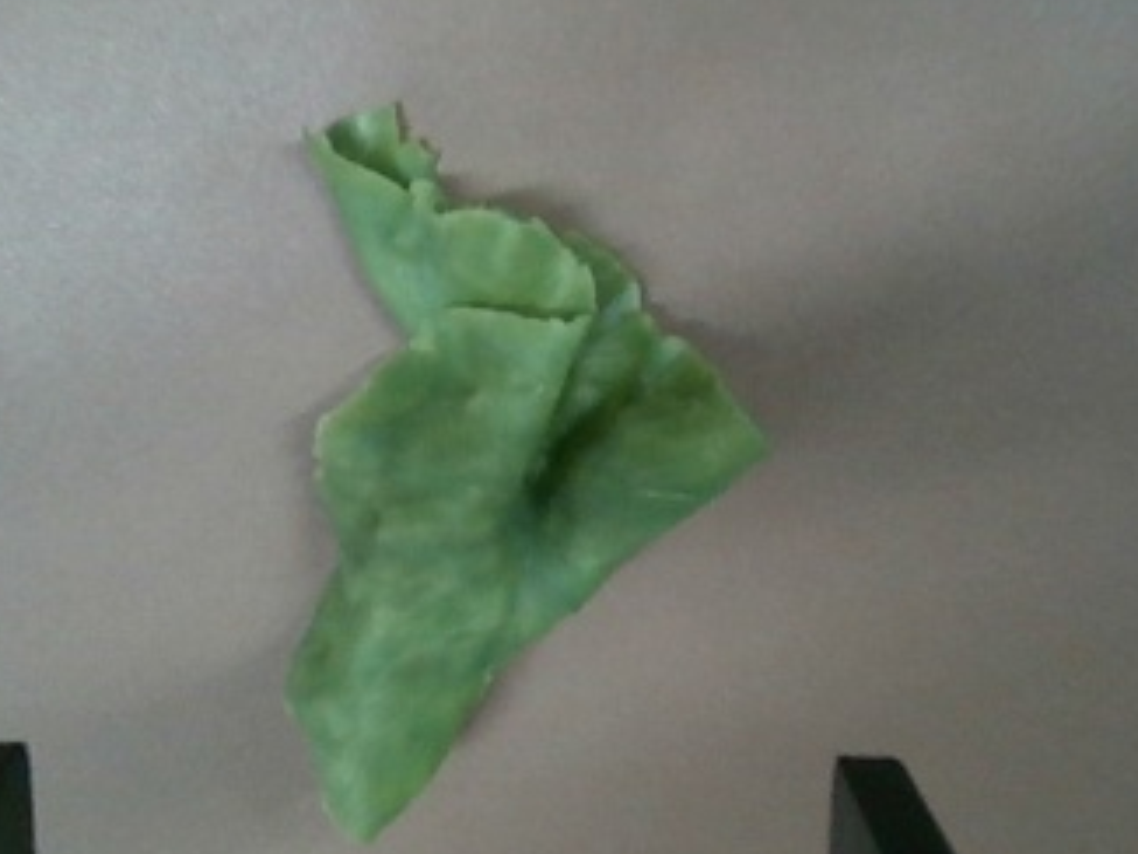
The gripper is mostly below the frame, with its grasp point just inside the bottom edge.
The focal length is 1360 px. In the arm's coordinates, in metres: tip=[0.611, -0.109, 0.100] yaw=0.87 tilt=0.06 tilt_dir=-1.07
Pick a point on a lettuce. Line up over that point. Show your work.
Lettuce: at (498, 467)
Where the gripper would land: (471, 589)
Offset right in the image ≈ 0.005 m
Offset up in the image ≈ 0.022 m
Image right, in the arm's axes = (cos(yaw), sin(yaw)) = (cos(0.87), sin(0.87)) = (0.645, 0.764)
Image up, in the arm's axes = (-sin(yaw), cos(yaw)) = (-0.764, 0.645)
Move = offset right × image right + offset up × image up = 0.005 × (0.645, 0.764) + 0.022 × (-0.764, 0.645) = (-0.014, 0.018) m
Goal = tip + move = (0.611, -0.109) + (-0.014, 0.018) = (0.597, -0.091) m
Length of the move = √((-0.014)² + 0.018²) = 0.023 m
Lined up already (within 0.02 m)? 0.023 ≥ 0.02, so no
